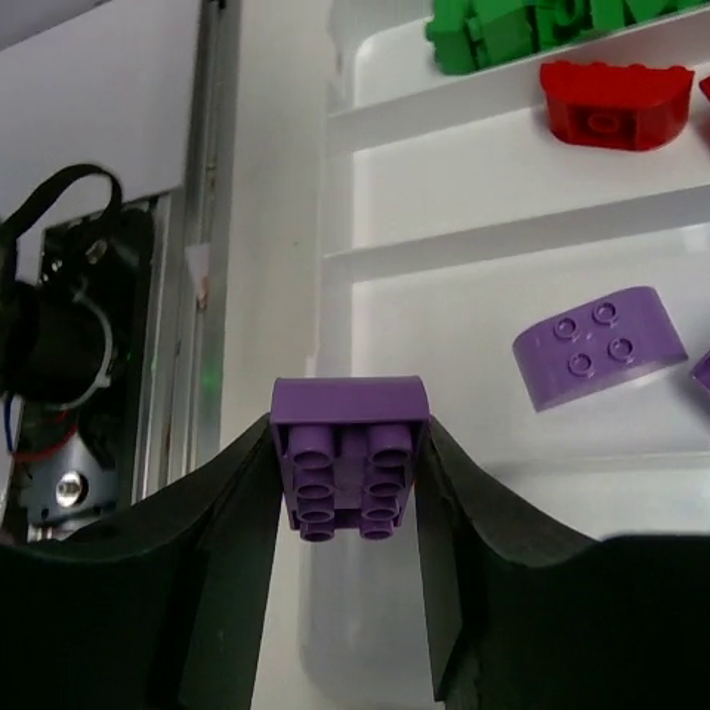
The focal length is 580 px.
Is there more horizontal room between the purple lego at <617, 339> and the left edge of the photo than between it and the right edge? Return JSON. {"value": "yes"}
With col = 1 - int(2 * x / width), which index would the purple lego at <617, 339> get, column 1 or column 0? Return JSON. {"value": "column 0"}
